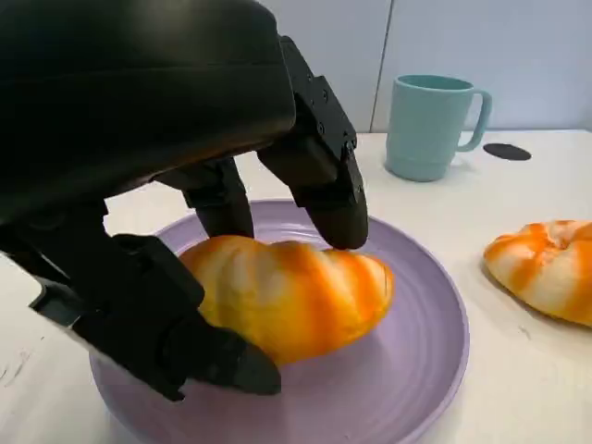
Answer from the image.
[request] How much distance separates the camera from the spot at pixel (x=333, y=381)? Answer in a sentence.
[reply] In this image, the depth of the spot at pixel (x=333, y=381) is roughly 18.8 cm.
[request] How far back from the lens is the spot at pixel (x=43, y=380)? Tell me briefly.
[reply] The depth of the spot at pixel (x=43, y=380) is 18.6 cm.
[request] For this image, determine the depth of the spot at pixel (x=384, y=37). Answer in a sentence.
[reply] Seen from the camera, the spot at pixel (x=384, y=37) lies at a depth of 43.8 cm.
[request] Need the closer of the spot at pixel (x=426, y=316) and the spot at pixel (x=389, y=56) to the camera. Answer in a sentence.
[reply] Comparing the spot at pixel (x=426, y=316) and the spot at pixel (x=389, y=56), the smaller distance from the camera belongs to the spot at pixel (x=426, y=316).
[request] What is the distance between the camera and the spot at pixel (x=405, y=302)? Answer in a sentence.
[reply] The spot at pixel (x=405, y=302) lies at roughly 23.0 cm from the camera.
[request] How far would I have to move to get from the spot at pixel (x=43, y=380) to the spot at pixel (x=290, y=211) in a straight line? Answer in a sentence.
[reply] The spot at pixel (x=43, y=380) and the spot at pixel (x=290, y=211) sit about 18.8 cm from each other.
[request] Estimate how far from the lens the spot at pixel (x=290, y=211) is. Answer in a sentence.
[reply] The spot at pixel (x=290, y=211) lies at roughly 29.3 cm from the camera.
